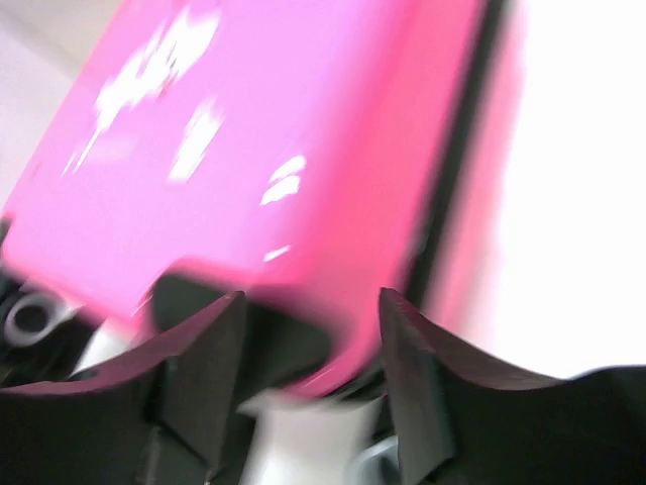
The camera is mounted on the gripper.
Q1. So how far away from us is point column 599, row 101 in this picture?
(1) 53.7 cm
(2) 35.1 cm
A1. (2) 35.1 cm

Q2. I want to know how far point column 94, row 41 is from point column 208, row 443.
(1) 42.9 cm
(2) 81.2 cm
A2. (2) 81.2 cm

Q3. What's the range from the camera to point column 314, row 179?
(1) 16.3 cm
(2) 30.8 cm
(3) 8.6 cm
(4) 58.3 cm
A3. (1) 16.3 cm

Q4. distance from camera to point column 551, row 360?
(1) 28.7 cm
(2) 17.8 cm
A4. (1) 28.7 cm

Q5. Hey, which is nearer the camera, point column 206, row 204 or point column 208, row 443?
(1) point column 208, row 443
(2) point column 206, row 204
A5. (1) point column 208, row 443

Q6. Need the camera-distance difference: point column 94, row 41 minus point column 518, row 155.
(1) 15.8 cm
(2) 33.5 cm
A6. (2) 33.5 cm

